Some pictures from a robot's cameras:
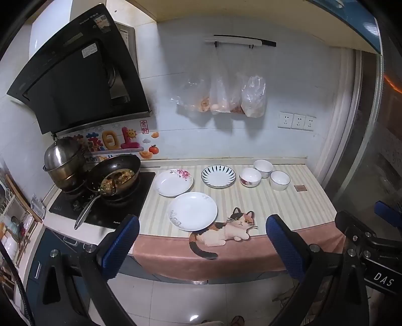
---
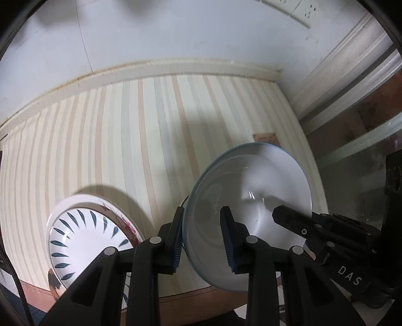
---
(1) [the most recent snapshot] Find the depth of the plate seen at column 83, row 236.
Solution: 18.7 centimetres.
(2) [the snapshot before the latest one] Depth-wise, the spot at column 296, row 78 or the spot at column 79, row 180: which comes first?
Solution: The spot at column 296, row 78.
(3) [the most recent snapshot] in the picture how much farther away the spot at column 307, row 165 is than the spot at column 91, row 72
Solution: 12.3 centimetres.
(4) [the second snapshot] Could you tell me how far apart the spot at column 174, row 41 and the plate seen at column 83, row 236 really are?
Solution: 41.9 centimetres.
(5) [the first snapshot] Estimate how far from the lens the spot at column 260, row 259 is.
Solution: 48.1 centimetres.
